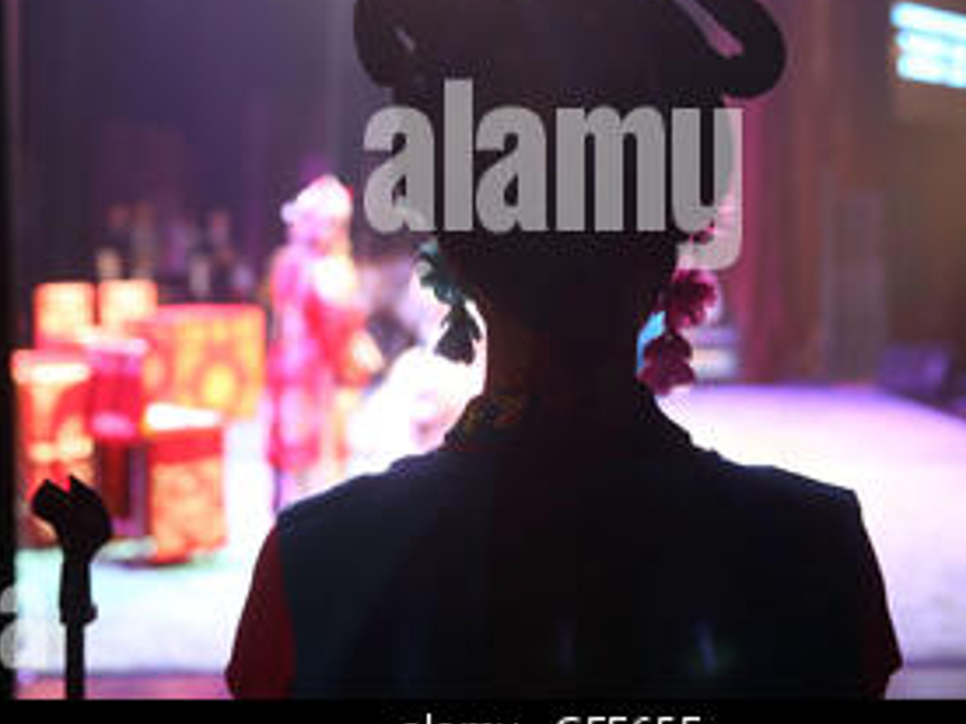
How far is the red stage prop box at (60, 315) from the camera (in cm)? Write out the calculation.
Opposite edges: (59, 281), (59, 348)
Real span ≈ 30.9 cm
Span in the image = 348 - 281 = 67 px
Focal length ≈ 1170 px
Depth = focal length * real span / span in the image = 1170 * 30.9 / 67 = 539.6 cm
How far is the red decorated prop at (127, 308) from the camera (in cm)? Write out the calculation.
Opposite edges: (97, 305), (158, 305)
Real span ≈ 30.6 cm
Span in the image = 158 - 97 = 61 px
Depth = focal length * real span / span in the image = 1170 * 30.6 / 61 = 586.9 cm
